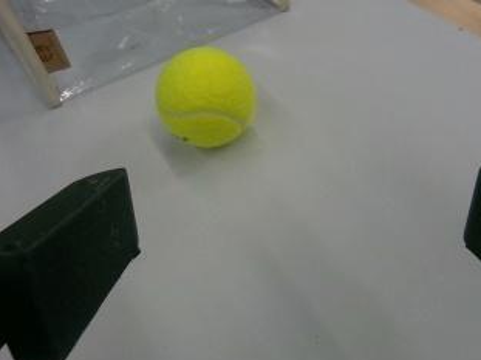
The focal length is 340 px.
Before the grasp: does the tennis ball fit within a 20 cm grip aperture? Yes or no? yes
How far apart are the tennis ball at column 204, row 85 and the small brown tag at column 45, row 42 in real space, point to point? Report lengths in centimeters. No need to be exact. ~14 cm
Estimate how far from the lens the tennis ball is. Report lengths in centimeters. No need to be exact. ~20 cm
